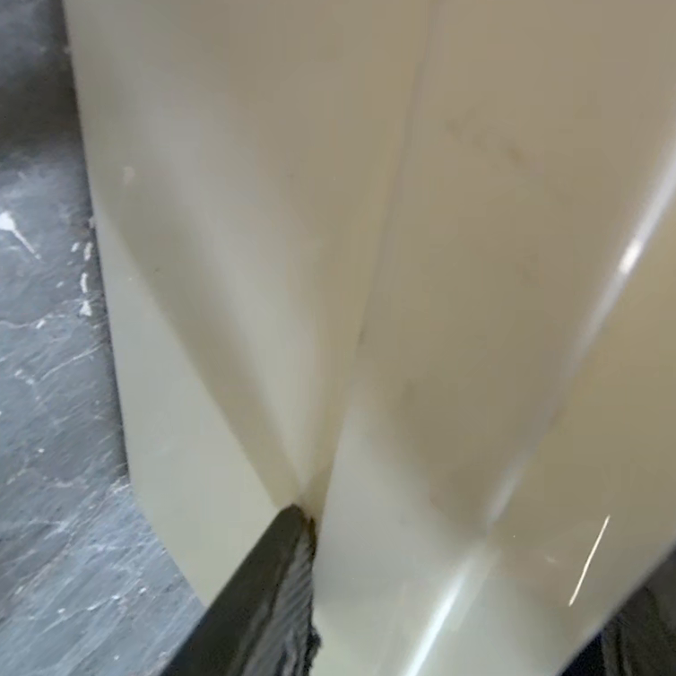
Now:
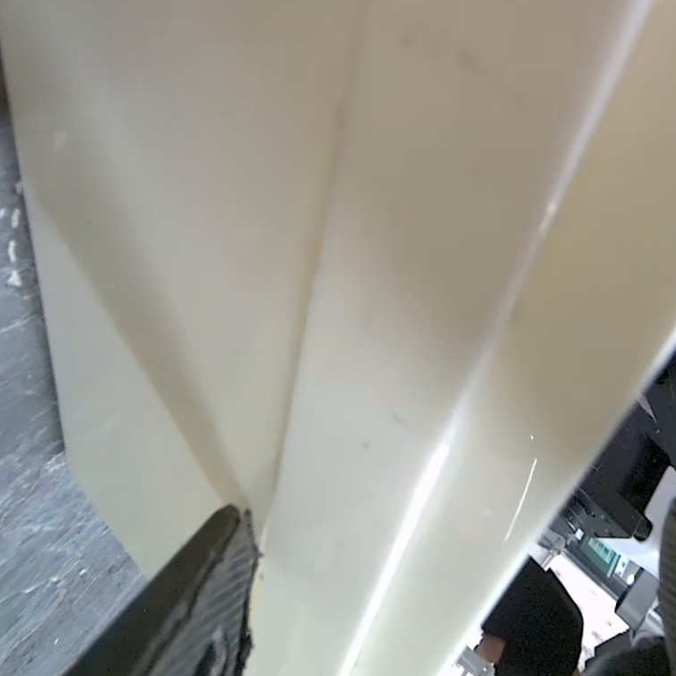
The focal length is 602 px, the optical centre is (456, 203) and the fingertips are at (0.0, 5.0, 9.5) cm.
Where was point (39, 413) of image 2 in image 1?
[105, 437]
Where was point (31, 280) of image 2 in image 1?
[101, 310]
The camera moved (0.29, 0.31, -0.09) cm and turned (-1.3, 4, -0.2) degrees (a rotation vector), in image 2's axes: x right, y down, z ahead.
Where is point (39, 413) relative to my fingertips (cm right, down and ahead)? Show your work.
Same point in image 1: (105, 437)
Lens distortion: small, but non-square pixels can throw off triangulation
Depth by eye ≈ 13.3 cm
Right of the camera ≈ -9.2 cm
Down from the camera ≈ 4.4 cm
From the fingertips = (right, down, depth) - fingertips = (-9.2, 4.4, 13.3) - (0.0, 5.0, 9.5) = (-9.2, -0.6, 3.8) cm
If I closed now, would that point be between the fingertips? no
